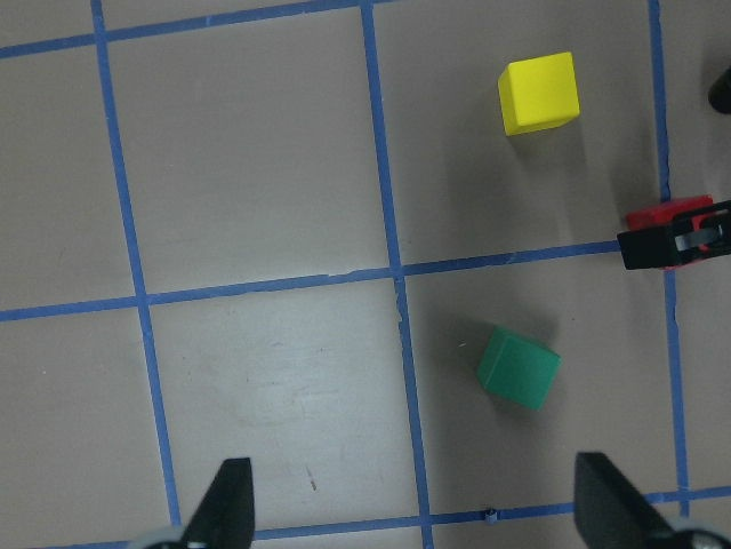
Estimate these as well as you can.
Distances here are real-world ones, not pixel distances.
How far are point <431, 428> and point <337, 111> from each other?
The distance of point <431, 428> from point <337, 111> is about 12 inches.
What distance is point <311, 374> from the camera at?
In this image, the depth of point <311, 374> is roughly 19 inches.
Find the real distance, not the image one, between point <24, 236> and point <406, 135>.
The real-world distance between point <24, 236> and point <406, 135> is approximately 14 inches.
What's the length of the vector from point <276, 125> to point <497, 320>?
The Euclidean distance from point <276, 125> to point <497, 320> measures 10 inches.
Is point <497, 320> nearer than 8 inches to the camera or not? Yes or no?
no
